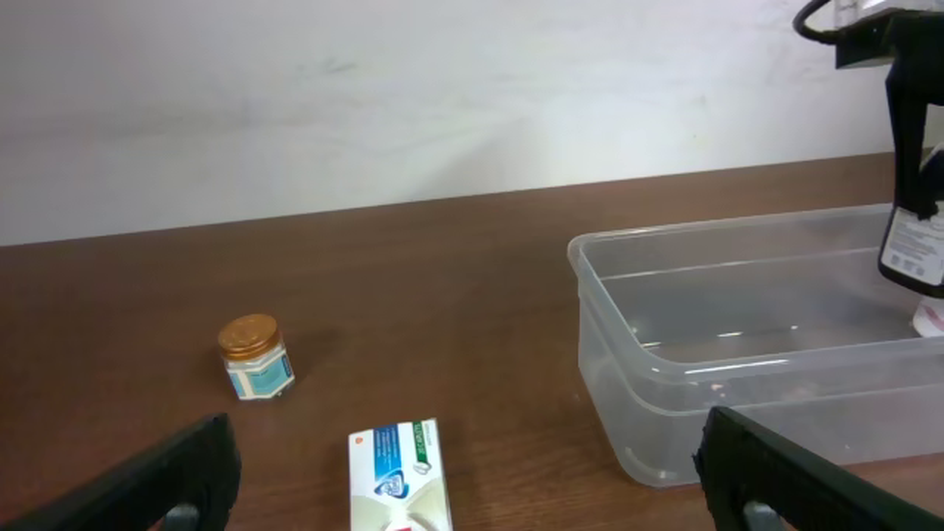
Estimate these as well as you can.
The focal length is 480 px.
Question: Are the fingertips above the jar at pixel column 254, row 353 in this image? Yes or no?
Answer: No.

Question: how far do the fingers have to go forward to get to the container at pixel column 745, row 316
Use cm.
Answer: 22.3 cm ahead.

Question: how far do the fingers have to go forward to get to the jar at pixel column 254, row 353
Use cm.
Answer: 18.8 cm ahead.

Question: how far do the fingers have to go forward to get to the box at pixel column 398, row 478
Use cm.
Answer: 10.4 cm ahead.

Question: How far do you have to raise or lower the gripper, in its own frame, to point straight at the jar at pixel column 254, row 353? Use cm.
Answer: The up/down offset of the jar at pixel column 254, row 353 from the tool axis, in the gripper's own frame, is 11.9 cm down.

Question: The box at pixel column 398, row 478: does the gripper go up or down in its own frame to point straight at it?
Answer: In gripper coordinates, pointing straight at the box at pixel column 398, row 478 requires the gripper to move down.

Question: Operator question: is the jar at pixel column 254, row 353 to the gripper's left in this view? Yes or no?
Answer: yes

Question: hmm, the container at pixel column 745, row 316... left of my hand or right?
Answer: I'd say right.

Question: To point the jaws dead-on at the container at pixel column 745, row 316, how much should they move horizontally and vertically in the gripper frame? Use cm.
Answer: Shift 19.6 cm to the right and 11.2 cm down.

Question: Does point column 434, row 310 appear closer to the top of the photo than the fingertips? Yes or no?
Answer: Yes.

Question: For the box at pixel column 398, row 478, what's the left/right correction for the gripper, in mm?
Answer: Approximately 39 mm to the left.

